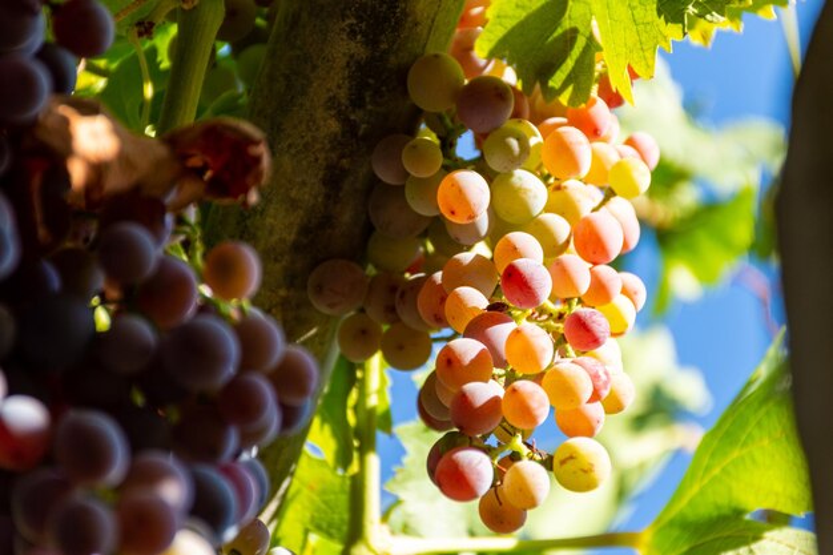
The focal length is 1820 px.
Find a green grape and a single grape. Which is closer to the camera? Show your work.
Green grape: at (580, 465), depth ≈ 48.7 cm
Single grape: at (232, 270), depth ≈ 37.9 cm
Depths: 37.9 < 48.7
Answer: single grape
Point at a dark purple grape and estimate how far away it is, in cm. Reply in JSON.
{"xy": [56, 332], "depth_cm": 35.6}
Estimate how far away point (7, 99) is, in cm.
36.2
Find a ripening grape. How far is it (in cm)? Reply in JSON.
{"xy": [435, 81], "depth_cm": 50.3}
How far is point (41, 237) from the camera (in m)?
0.37
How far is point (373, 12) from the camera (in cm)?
50.1
